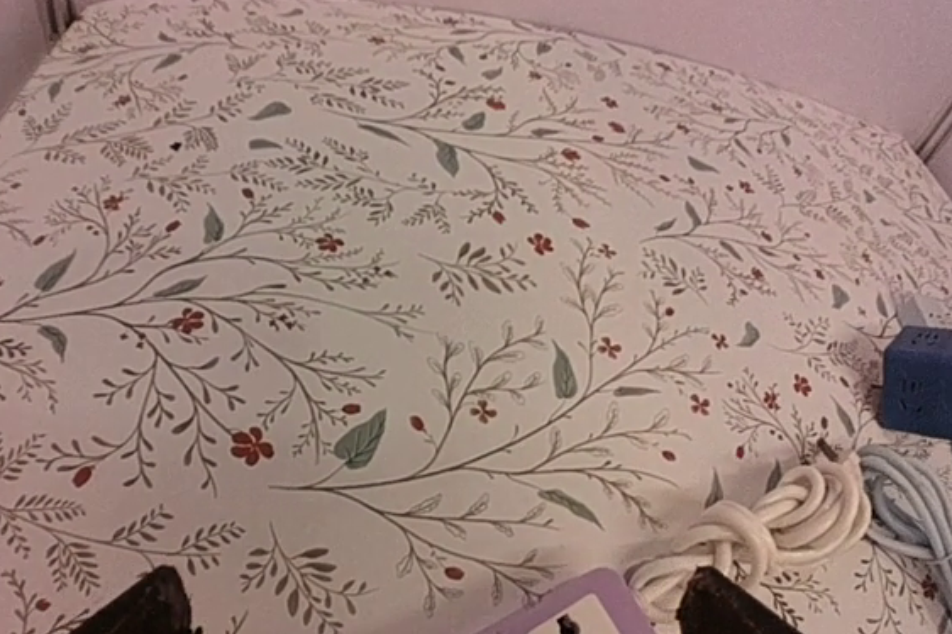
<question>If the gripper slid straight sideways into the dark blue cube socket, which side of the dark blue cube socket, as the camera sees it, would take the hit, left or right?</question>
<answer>Left.</answer>
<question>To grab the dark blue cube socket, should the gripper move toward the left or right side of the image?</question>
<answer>Right.</answer>
